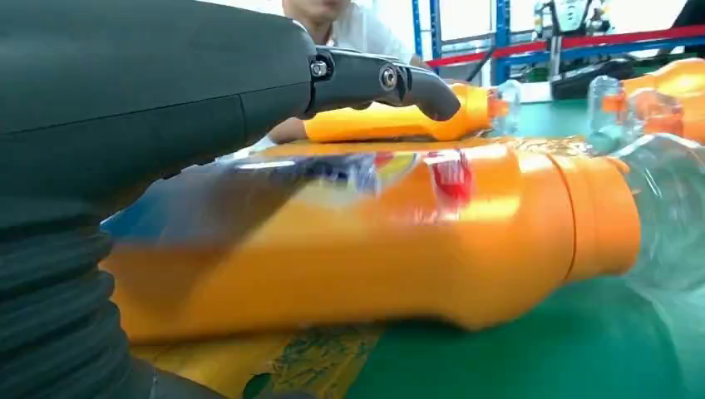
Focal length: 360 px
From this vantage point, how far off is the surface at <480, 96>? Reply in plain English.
Looking through the camera, the surface at <480, 96> is about 0.434 m away.
